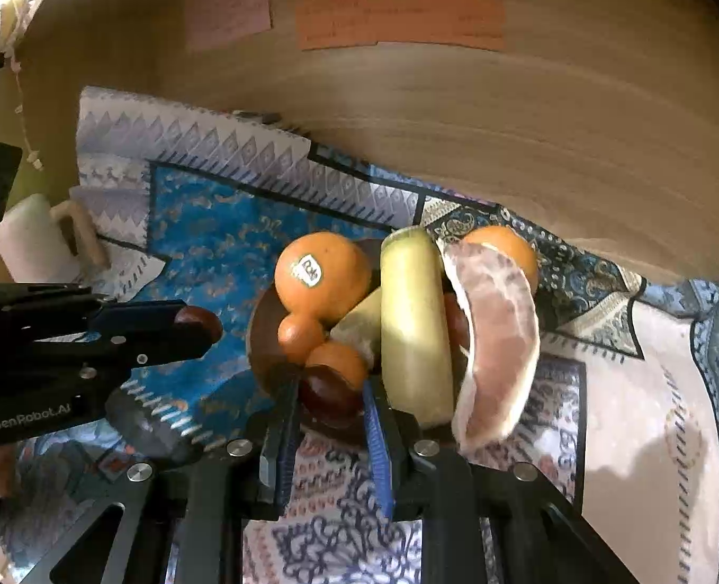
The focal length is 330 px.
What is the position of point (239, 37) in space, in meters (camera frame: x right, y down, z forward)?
(-0.128, -0.295, 0.272)

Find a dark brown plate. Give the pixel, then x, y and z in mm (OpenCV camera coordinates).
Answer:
(261, 348), at (-62, 36, 200)

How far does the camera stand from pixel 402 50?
234 millimetres

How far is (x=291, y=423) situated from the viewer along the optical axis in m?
0.088

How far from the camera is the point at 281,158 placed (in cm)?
26.6

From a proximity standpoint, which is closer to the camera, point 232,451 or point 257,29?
point 232,451

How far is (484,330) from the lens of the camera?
15.3cm

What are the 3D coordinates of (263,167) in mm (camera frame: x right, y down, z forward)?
(-81, -110, 261)

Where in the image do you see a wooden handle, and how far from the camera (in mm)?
[84,231], 261 mm

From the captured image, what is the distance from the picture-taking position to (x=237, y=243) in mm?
304

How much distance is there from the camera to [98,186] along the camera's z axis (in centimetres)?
23.2

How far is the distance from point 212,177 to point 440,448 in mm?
272

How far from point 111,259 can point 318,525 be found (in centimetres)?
35.5

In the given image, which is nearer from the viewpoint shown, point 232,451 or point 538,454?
point 232,451

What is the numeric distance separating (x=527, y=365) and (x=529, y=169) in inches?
7.69

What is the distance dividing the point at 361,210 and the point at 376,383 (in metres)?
0.235

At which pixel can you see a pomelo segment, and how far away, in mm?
(497,343), 150 mm

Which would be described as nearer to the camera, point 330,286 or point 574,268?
point 330,286

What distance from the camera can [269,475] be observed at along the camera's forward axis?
0.066 m

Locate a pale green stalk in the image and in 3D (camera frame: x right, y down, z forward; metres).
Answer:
[415, 322], at (0.027, 0.014, 0.157)

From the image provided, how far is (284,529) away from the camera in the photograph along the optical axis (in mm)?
124
